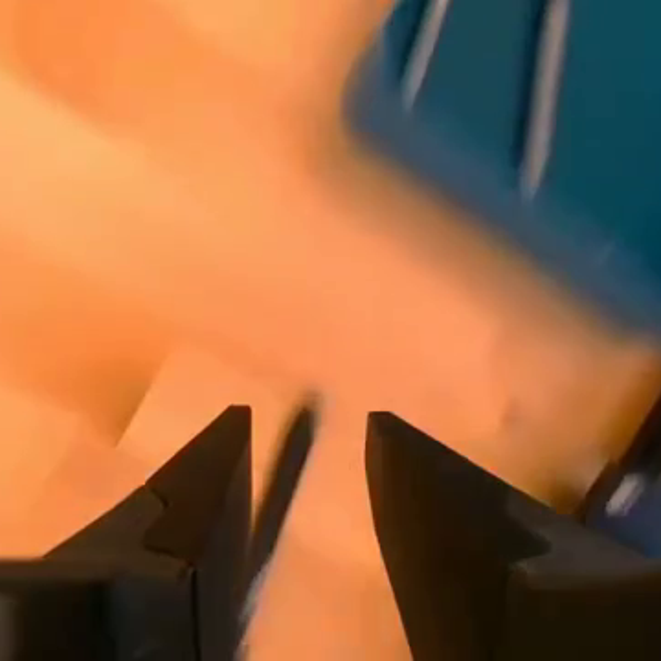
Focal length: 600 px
If I wanted my jaws lined up with the pen near x=281, y=481, how far would I slide sideways, in cm? Number only. Positive means right.

-0.2

If the gripper moves 4 cm in the direction it points, is it still short of the pen near x=281, y=481, or not? Return a boolean.

true

Where is the pen near x=281, y=481 vertically relative to where my hand is pointing, in the wrist camera image, in cm? Number only. Count down as positive.

+7.9

